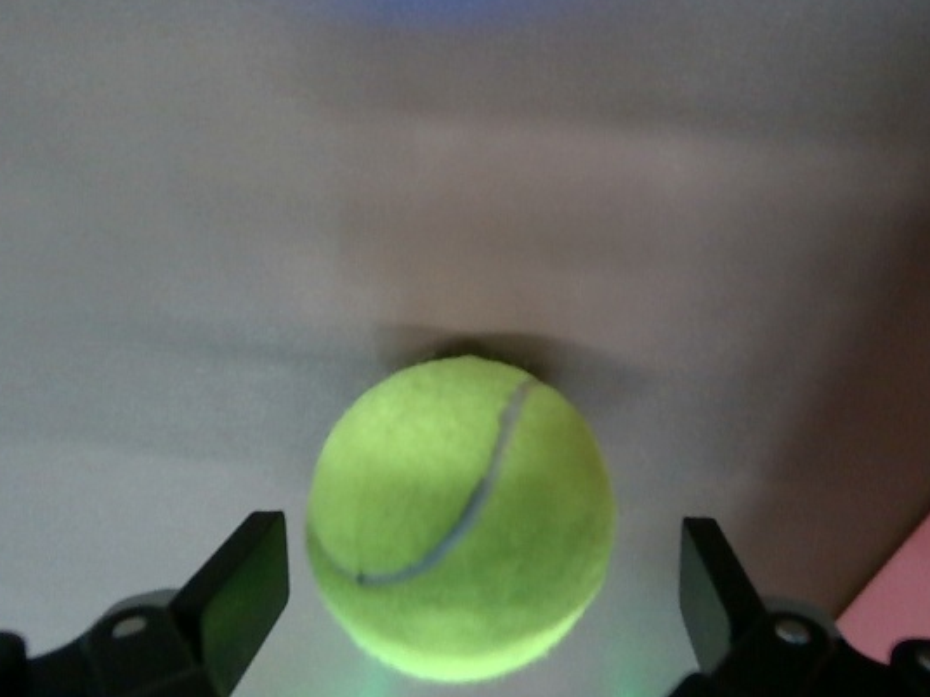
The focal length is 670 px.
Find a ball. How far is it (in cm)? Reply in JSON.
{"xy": [462, 515], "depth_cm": 11.9}
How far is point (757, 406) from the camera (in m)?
0.174
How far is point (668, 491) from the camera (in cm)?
19.7
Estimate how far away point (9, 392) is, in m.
0.175
